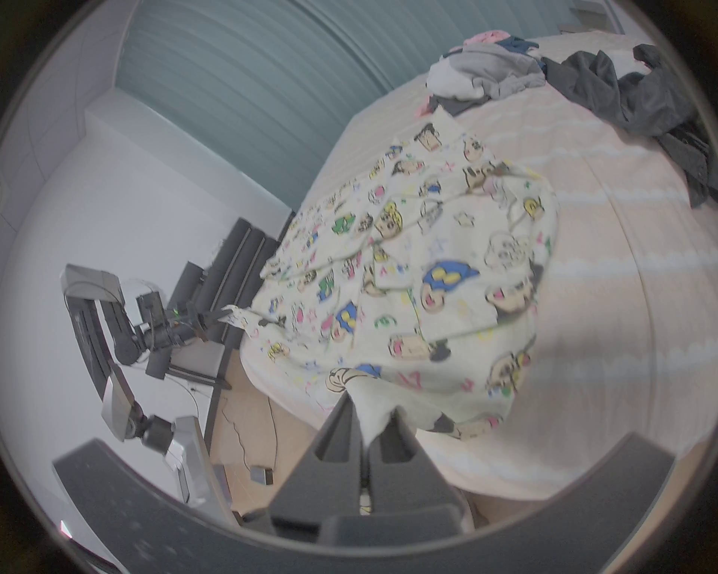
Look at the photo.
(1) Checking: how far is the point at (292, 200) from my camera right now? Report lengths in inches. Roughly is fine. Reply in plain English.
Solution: The point at (292, 200) lies at roughly 84 inches from the camera.
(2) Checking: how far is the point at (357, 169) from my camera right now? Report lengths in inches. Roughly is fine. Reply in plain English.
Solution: The point at (357, 169) lies at roughly 19 inches from the camera.
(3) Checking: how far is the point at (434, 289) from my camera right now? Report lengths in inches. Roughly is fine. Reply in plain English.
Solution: The point at (434, 289) lies at roughly 7 inches from the camera.
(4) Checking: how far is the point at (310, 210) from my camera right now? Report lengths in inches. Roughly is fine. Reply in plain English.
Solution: The point at (310, 210) lies at roughly 22 inches from the camera.
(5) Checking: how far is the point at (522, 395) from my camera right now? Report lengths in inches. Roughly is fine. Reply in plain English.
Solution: The point at (522, 395) lies at roughly 4 inches from the camera.
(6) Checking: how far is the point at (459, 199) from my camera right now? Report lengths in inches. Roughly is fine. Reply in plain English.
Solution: The point at (459, 199) lies at roughly 8 inches from the camera.
